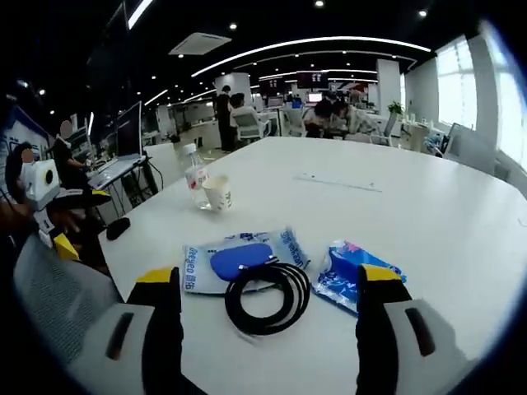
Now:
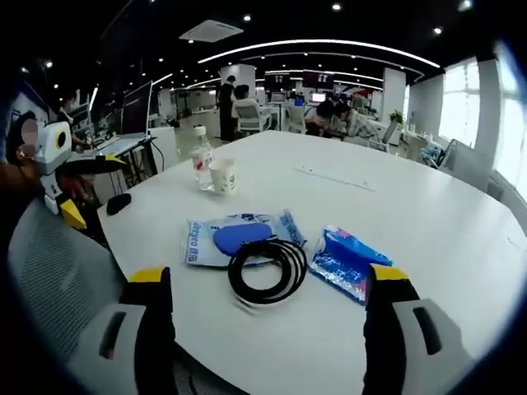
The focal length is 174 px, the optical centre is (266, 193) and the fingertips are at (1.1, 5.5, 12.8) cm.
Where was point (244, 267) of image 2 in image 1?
[242, 294]
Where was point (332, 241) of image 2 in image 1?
[338, 259]
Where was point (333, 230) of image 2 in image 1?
[339, 246]
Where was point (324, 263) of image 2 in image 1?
[330, 284]
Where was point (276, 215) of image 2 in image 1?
[277, 232]
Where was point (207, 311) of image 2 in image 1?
[207, 341]
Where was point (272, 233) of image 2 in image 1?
[273, 254]
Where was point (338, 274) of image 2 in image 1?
[346, 294]
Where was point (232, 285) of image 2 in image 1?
[230, 316]
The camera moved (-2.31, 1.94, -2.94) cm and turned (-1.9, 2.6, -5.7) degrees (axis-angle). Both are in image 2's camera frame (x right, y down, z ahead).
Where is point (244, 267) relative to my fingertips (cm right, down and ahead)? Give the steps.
In image 1: (242, 294)
Lens distortion: too large to triangulate
Depth ≈ 26.5 cm
Right of the camera ≈ -3.7 cm
Down from the camera ≈ 12.1 cm
From the fingertips = (right, down, depth) - fingertips = (-3.7, 12.1, 26.5) - (1.1, 5.5, 12.8) = (-4.8, 6.6, 13.7) cm
Is that point where the fingertips would close? no
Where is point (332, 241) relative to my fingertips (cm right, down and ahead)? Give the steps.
In image 1: (338, 259)
Lens distortion: too large to triangulate
Depth ≈ 26.6 cm
Right of the camera ≈ 10.8 cm
Down from the camera ≈ 7.9 cm
From the fingertips = (right, down, depth) - fingertips = (10.8, 7.9, 26.6) - (1.1, 5.5, 12.8) = (9.7, 2.4, 13.8) cm
Is that point where the fingertips would close? no
